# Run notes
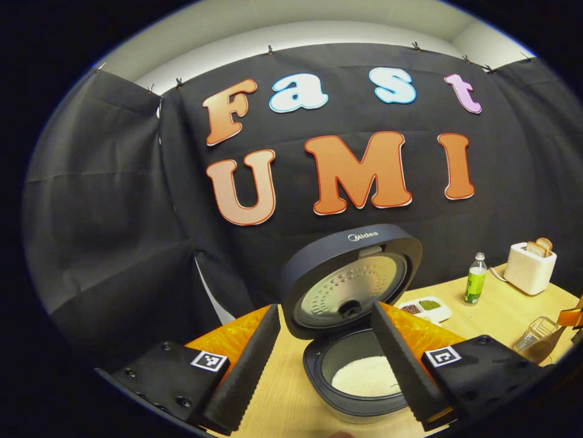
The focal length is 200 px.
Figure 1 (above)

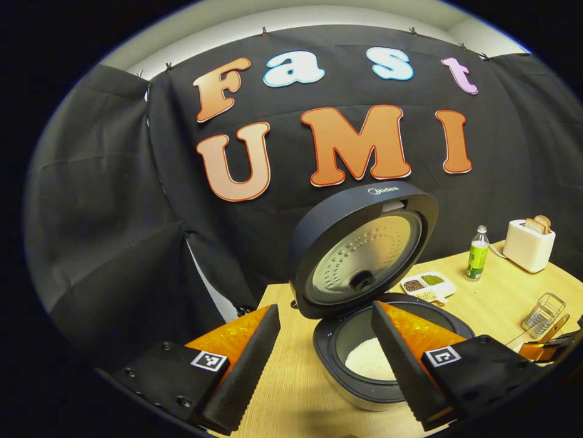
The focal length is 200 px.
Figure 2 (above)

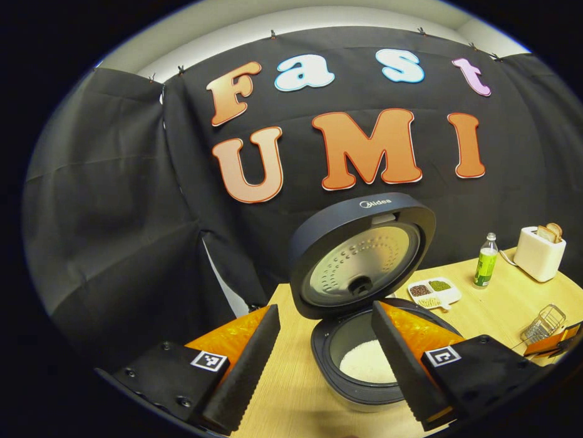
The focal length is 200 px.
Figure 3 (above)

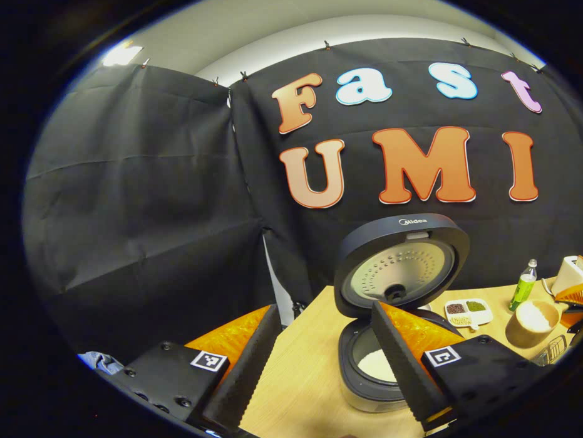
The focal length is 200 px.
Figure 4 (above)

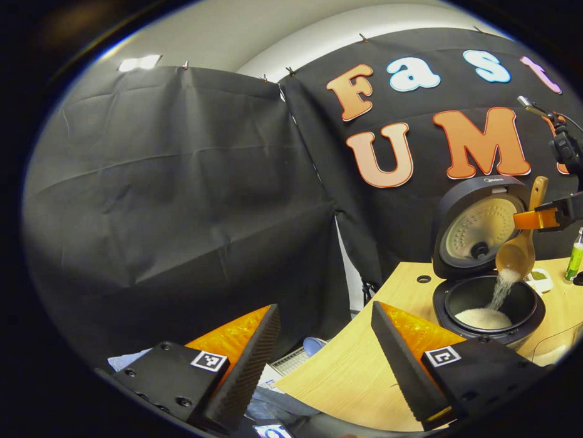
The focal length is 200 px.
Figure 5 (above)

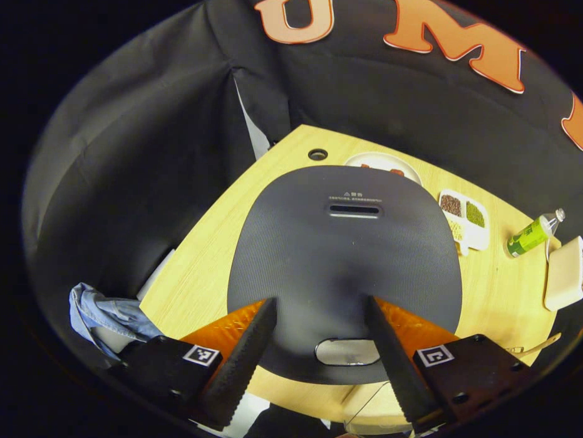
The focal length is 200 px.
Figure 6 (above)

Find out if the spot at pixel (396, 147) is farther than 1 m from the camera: No.
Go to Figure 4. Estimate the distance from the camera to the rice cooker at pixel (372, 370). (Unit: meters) The camera is separated from the rice cooker at pixel (372, 370) by 0.260 m.
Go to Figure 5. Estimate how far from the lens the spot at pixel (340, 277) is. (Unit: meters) Seen from the camera, the spot at pixel (340, 277) lies at a depth of 1.213 m.
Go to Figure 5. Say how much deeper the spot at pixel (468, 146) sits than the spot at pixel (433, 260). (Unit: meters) Subtracting the depth of the spot at pixel (433, 260) from that of the spot at pixel (468, 146) gives 0.156 m.
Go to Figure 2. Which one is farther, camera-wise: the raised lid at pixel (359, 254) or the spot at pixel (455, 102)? Of the raised lid at pixel (359, 254) and the spot at pixel (455, 102), the more remote from the camera is the spot at pixel (455, 102).
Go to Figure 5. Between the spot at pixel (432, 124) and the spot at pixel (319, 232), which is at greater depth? Between the spot at pixel (319, 232) and the spot at pixel (432, 124), the one that lies farther from the camera is the spot at pixel (319, 232).
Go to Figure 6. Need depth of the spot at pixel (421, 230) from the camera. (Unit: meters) Seen from the camera, the spot at pixel (421, 230) lies at a depth of 0.154 m.
